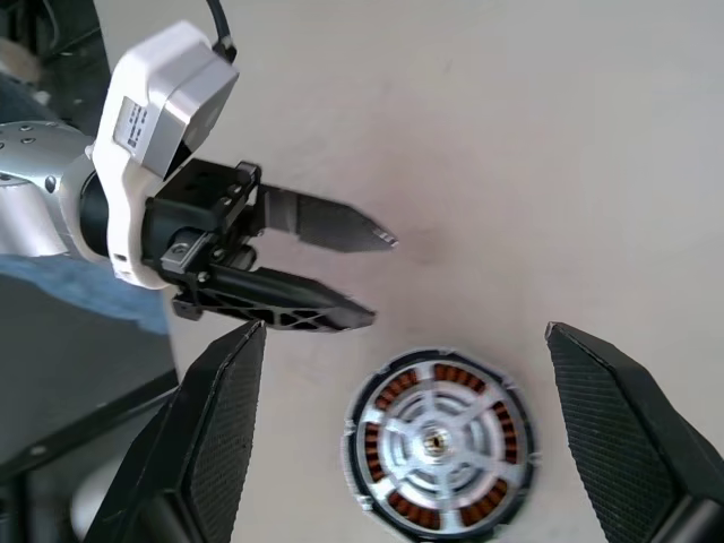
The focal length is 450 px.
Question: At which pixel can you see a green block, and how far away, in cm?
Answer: I don't see a green block.

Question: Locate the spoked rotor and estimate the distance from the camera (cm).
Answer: [436, 442], 19.1 cm

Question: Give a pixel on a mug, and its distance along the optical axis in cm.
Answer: I don't see any mug in this image.

